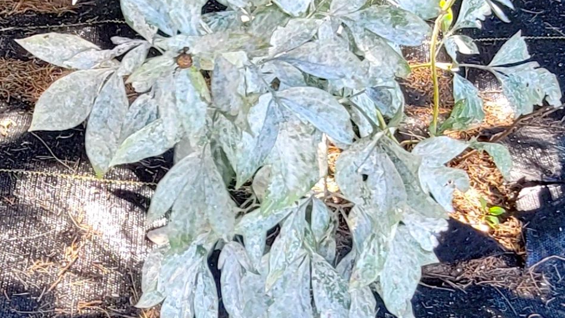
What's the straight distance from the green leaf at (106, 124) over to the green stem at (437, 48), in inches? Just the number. 18.3
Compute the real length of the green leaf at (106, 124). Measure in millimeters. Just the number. 93
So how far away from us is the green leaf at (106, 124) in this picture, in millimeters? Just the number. 953
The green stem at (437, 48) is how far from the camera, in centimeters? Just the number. 126.9
